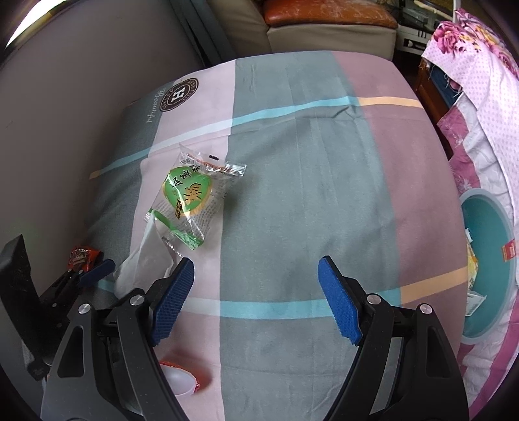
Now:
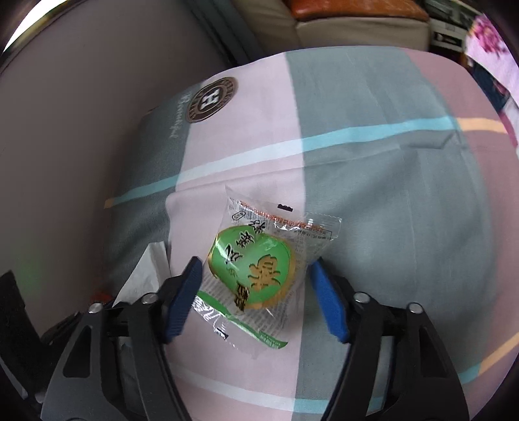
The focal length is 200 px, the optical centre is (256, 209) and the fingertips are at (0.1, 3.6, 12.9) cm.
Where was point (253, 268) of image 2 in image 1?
[187, 190]
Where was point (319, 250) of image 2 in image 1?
[232, 183]
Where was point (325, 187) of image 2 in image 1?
[240, 145]
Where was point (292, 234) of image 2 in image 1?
[216, 174]
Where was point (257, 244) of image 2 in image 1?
[192, 177]
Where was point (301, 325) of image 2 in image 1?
[220, 235]
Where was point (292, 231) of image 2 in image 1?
[216, 171]
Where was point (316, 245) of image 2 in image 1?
[229, 180]
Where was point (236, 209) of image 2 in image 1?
[185, 158]
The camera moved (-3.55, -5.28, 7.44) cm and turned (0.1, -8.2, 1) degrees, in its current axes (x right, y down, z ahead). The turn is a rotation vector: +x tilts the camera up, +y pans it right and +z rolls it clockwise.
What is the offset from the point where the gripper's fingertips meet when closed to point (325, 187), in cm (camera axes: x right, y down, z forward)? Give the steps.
Same point in image 1: (240, 145)
Lens distortion: too large to triangulate
Depth by eye ~ 13.3 cm
Right of the camera ~ 4.8 cm
Down from the camera ~ -1.5 cm
Offset = (right, down, depth) - fingertips = (4.8, -1.5, 13.3) - (0.1, 3.6, 12.9) = (4.7, -5.1, 0.4) cm
Between the fingers? no
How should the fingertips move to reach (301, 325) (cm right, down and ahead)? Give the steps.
Same point in image 1: (220, 235)
Lens distortion: too large to triangulate
Depth by eye ~ 11.2 cm
Right of the camera ~ 2.9 cm
Down from the camera ~ 7.6 cm
Offset = (right, down, depth) - fingertips = (2.9, 7.6, 11.2) - (0.1, 3.6, 12.9) = (2.8, 4.0, -1.7) cm
Between the fingers? no
